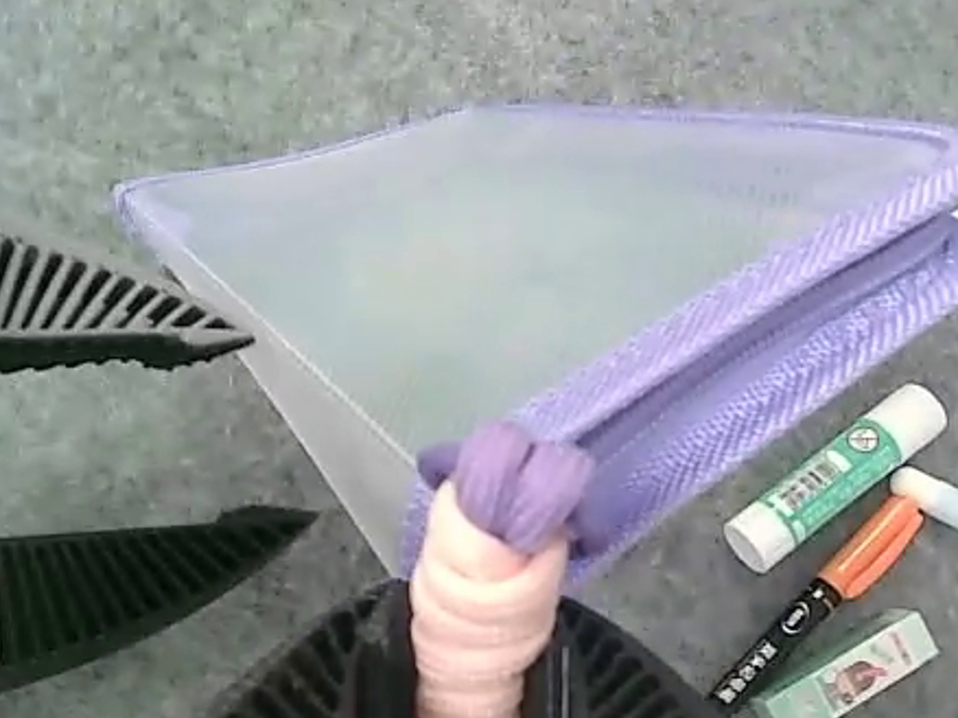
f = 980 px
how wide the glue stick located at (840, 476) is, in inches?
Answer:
Roughly 0.8 inches
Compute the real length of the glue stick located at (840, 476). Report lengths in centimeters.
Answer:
Roughly 8.6 centimeters
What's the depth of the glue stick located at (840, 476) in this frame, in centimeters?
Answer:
Roughly 32.2 centimeters
